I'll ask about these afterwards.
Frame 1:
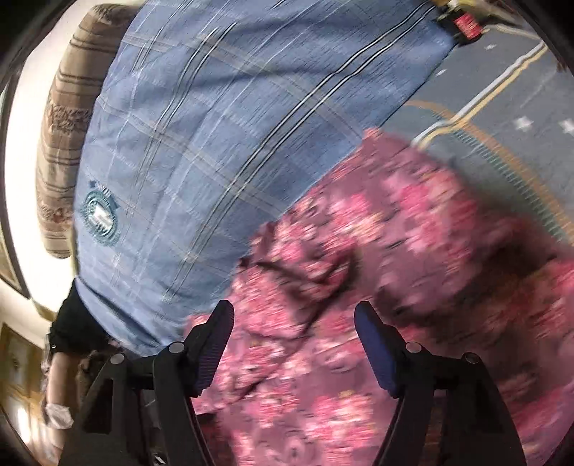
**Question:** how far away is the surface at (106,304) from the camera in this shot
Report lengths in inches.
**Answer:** ~18.8 inches

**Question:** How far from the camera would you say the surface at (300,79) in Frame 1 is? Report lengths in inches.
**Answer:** ~8.0 inches

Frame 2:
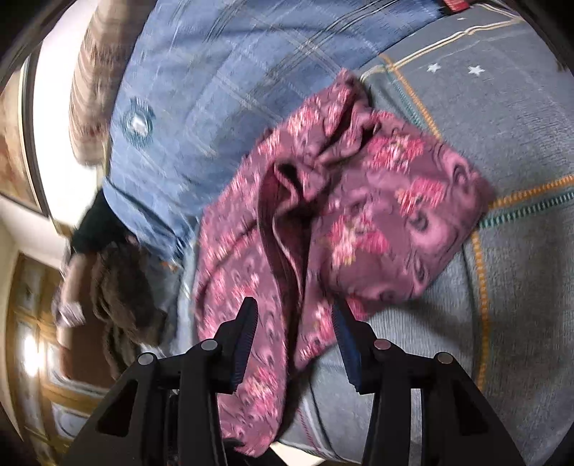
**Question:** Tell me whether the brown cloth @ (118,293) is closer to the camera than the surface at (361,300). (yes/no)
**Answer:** no

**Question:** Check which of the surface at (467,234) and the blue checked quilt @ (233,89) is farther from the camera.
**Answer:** the blue checked quilt @ (233,89)

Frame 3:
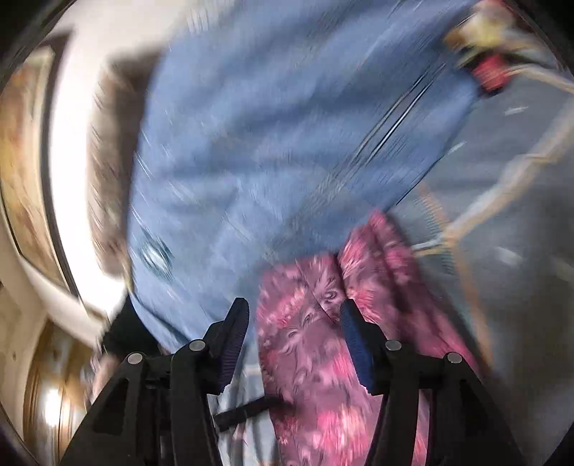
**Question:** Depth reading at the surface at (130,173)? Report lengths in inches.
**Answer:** ~15.9 inches

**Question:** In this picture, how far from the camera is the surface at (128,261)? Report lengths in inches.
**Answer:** ~22.8 inches

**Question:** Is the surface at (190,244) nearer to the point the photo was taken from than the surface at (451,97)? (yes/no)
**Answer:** no

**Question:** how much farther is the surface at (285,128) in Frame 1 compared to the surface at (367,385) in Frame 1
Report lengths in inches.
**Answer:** ~5.4 inches

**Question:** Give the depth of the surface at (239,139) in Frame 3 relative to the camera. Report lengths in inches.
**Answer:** ~10.6 inches

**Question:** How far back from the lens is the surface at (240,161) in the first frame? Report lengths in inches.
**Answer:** ~10.8 inches

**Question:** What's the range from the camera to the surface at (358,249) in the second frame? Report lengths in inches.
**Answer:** ~5.4 inches

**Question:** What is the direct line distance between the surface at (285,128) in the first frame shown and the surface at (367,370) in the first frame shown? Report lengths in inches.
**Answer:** ~10.3 inches

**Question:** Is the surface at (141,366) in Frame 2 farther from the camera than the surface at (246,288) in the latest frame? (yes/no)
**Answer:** no

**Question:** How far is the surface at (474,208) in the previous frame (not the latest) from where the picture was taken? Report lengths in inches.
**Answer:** ~3.3 inches

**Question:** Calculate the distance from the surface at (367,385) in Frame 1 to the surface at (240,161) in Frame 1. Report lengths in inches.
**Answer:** ~11.0 inches

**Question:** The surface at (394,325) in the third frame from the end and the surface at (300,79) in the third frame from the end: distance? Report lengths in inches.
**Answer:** ~10.3 inches

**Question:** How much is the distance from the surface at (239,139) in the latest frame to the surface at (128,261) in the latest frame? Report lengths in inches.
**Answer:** ~23.0 inches

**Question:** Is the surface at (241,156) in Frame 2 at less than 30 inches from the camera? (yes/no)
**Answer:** yes

